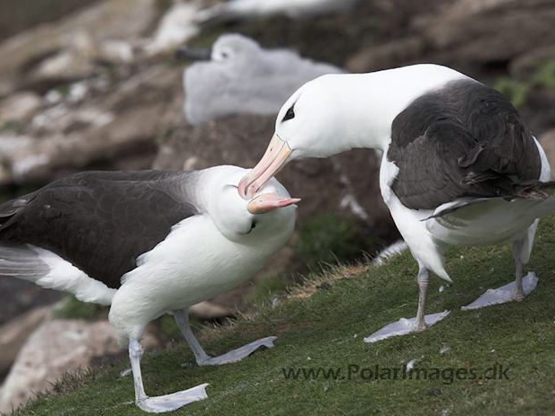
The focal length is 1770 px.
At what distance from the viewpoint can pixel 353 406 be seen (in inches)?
370

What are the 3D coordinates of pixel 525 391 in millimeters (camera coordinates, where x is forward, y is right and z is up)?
(8492, 1190, -880)

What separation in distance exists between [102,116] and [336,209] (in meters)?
11.4

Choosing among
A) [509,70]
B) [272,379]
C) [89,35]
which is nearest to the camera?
[272,379]

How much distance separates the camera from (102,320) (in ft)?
63.6

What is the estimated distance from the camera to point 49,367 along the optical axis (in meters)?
17.6

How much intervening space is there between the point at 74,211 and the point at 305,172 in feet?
23.2

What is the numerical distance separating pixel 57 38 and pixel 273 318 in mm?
26855

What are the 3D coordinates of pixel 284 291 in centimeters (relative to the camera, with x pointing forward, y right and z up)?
(1513, 6, -72)

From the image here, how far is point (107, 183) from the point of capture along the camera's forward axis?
38.6ft

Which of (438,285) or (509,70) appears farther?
(509,70)

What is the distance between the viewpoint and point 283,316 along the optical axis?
13.5 meters

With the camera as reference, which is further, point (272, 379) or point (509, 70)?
point (509, 70)

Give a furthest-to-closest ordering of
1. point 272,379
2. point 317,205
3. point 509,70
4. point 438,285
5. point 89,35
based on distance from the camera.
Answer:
1. point 89,35
2. point 509,70
3. point 317,205
4. point 438,285
5. point 272,379

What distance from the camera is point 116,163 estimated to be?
93.2ft

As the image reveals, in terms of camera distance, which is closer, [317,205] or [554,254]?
[554,254]

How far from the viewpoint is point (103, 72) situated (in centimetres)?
3663

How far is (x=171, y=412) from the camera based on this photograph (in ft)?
34.9

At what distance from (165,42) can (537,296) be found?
2579cm

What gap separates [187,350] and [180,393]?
217cm

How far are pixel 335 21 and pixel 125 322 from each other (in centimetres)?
1954

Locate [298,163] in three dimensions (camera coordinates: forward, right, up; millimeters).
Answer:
(18408, 215, 468)

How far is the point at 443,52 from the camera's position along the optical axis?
28063 mm
